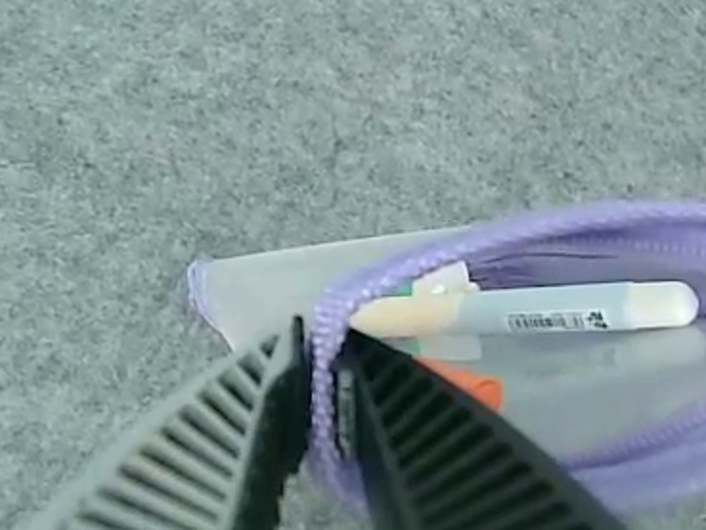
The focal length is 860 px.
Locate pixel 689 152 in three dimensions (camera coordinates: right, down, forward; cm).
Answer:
(15.2, -5.1, 38.3)

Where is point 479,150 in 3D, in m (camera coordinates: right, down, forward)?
(0.053, -0.048, 0.358)

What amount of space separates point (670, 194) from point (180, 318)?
0.708 ft

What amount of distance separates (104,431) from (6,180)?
0.095 meters

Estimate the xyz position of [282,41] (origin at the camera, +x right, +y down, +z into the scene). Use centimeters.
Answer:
(-2.9, -9.2, 35.1)

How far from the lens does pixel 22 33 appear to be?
0.326 metres

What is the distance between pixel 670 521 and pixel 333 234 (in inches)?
6.52

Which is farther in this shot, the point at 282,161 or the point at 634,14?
the point at 634,14

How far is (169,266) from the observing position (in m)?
0.312

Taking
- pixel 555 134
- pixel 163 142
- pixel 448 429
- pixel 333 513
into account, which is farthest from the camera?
pixel 555 134

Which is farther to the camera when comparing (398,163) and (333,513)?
(398,163)

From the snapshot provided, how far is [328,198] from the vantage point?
335mm

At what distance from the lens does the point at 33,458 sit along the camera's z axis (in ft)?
0.928

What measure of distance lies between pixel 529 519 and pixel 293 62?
28.5cm

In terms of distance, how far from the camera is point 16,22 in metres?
0.327

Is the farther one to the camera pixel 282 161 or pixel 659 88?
pixel 659 88

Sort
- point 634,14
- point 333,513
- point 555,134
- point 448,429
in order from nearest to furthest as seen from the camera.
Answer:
point 448,429
point 333,513
point 555,134
point 634,14

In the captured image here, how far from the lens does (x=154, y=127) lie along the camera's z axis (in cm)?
32.7

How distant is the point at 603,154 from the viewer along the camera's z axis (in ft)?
1.221

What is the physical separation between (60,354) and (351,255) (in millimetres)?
109

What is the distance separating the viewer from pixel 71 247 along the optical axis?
306 mm

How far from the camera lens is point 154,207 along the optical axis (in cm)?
31.7

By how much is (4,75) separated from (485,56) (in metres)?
0.195
